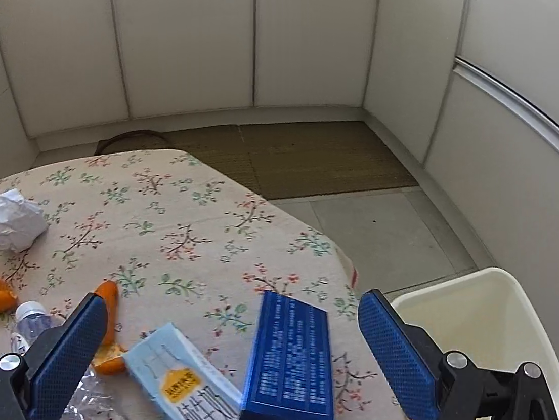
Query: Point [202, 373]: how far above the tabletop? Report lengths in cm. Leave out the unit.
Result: 3.4
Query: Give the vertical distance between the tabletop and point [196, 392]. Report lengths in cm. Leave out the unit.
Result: 3.1
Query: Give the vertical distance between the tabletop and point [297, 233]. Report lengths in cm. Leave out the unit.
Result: 0.0
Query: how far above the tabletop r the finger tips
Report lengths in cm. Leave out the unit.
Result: 13.7
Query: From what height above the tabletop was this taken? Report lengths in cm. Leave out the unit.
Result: 25.2
